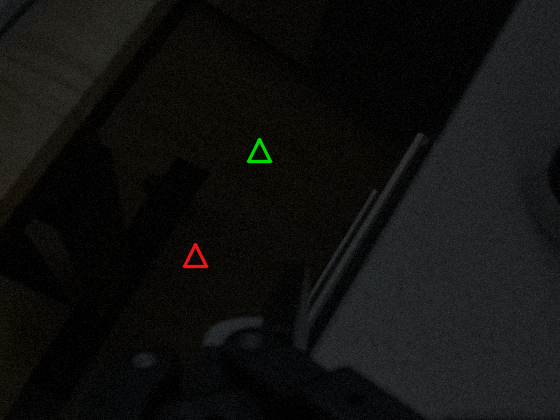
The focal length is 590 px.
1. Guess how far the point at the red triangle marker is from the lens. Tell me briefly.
It's roughly 1.28 m from the lens.
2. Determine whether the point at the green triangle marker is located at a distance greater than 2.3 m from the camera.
No
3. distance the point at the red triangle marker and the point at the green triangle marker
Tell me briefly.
Straight line: 0.29 m.
